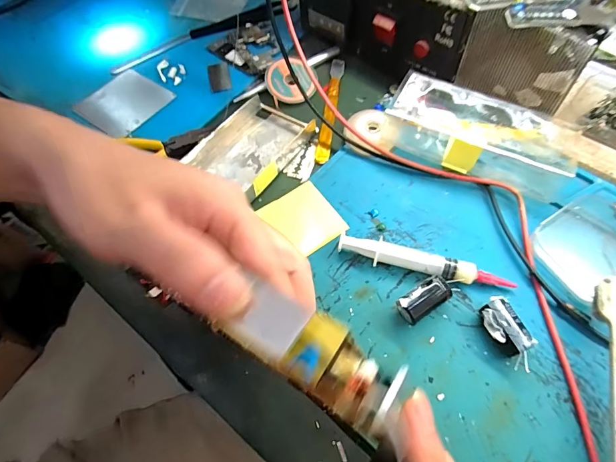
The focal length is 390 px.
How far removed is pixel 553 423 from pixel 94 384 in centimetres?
107.2

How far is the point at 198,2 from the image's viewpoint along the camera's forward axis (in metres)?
0.43

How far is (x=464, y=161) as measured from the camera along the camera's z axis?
27.1 centimetres

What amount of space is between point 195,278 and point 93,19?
422mm

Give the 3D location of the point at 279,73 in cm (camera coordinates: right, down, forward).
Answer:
(-2.4, -13.8, 34.4)

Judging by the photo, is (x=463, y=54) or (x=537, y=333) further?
(x=463, y=54)

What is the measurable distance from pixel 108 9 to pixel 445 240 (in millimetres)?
435

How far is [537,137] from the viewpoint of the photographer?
0.854 ft

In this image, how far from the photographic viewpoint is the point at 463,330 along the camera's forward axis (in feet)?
0.77

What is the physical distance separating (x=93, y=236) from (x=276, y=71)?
0.774 ft

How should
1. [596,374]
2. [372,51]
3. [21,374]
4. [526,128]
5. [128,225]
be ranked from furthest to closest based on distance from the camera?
[21,374]
[372,51]
[526,128]
[596,374]
[128,225]

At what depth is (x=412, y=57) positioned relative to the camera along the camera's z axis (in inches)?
12.28

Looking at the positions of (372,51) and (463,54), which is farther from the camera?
(372,51)

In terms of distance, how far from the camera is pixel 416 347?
9.22 inches

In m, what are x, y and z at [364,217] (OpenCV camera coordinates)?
(0.042, -0.010, 0.282)

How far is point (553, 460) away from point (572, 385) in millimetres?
42

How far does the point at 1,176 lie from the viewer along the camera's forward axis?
0.689 ft

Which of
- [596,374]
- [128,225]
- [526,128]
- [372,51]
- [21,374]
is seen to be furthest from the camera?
[21,374]

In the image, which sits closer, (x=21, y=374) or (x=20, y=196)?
(x=20, y=196)

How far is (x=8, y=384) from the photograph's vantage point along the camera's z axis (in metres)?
0.99

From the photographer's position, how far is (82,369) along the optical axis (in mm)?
1030

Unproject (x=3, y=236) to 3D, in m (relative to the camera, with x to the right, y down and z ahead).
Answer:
(-0.749, 0.014, 1.015)

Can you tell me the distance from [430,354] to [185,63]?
0.34 m
